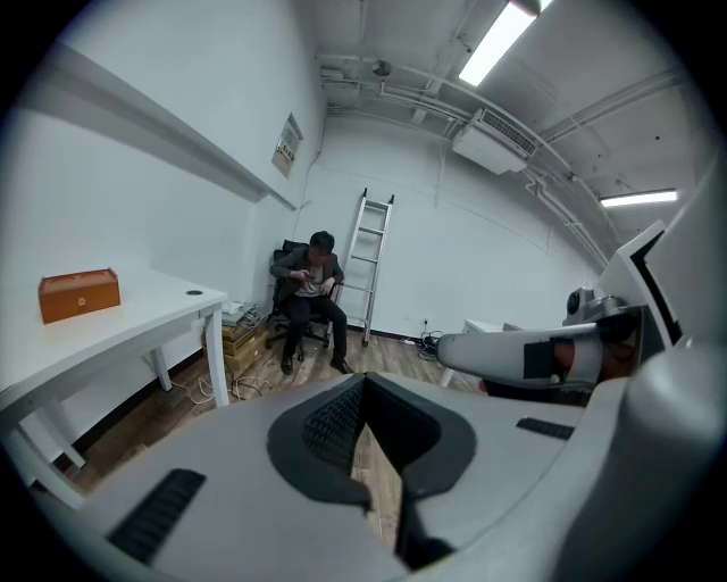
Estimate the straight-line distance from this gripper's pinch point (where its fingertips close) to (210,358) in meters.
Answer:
0.860

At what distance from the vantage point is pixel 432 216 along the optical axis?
87.76 inches

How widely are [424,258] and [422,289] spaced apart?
1.443 ft

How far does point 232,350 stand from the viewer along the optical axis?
108.2cm

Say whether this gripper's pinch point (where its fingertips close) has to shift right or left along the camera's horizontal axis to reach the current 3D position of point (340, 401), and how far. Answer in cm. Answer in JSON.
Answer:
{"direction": "left", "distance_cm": 2.0}

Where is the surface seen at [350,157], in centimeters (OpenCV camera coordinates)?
(-18.7, -186.7, 203.6)

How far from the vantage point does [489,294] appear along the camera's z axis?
8.122 ft

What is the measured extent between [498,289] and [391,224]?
2.102 metres

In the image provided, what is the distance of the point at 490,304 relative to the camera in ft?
8.217

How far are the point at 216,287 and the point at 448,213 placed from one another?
9.459 ft

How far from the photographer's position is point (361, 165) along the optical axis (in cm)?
206.4

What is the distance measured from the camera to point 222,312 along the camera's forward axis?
3.813 ft

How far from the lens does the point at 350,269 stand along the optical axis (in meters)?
2.255

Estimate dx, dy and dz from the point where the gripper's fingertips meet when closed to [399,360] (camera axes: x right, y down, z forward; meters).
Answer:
(0.418, 0.789, 1.845)

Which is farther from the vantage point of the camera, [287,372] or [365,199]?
[365,199]

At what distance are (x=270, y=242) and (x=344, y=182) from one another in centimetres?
126.7

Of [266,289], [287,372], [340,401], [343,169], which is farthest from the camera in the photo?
[343,169]

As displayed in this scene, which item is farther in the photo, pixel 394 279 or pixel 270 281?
pixel 394 279

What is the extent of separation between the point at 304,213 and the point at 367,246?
96.2 cm

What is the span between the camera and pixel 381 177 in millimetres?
2109

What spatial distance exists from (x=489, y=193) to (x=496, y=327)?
232.1 cm

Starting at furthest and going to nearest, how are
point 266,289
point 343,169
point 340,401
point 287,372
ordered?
point 343,169 > point 266,289 > point 287,372 > point 340,401

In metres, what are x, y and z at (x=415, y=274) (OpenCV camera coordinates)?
(0.723, -0.232, 2.350)

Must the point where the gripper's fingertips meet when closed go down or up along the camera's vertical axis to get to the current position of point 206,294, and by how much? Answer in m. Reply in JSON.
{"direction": "up", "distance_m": 0.038}

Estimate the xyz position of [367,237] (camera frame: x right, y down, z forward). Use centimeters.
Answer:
(4.8, -71.5, 220.8)

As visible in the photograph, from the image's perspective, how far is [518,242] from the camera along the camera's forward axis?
2360mm
